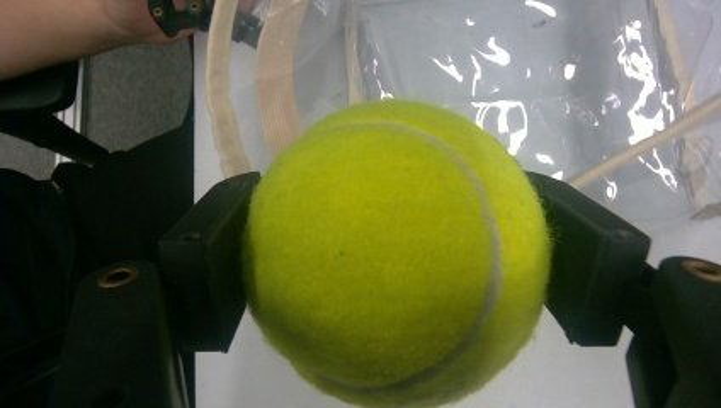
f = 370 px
(1) What's the camera depth reading for the point at (674,191)?
Solution: As far as I can tell, the point at (674,191) is 11 inches from the camera.
(2) What's the camera depth reading for the point at (204,167)?
Solution: As far as I can tell, the point at (204,167) is 13 inches from the camera.
(3) What's the camera depth reading for the point at (310,211)?
Solution: As far as I can tell, the point at (310,211) is 3 inches from the camera.
(4) What's the camera depth reading for the point at (177,87)?
Solution: As far as I can tell, the point at (177,87) is 44 inches from the camera.
(5) What's the camera depth reading for the point at (332,70)?
Solution: As far as I can tell, the point at (332,70) is 13 inches from the camera.
(6) What's the camera depth reading for the point at (579,369)?
Solution: As far as I can tell, the point at (579,369) is 11 inches from the camera.
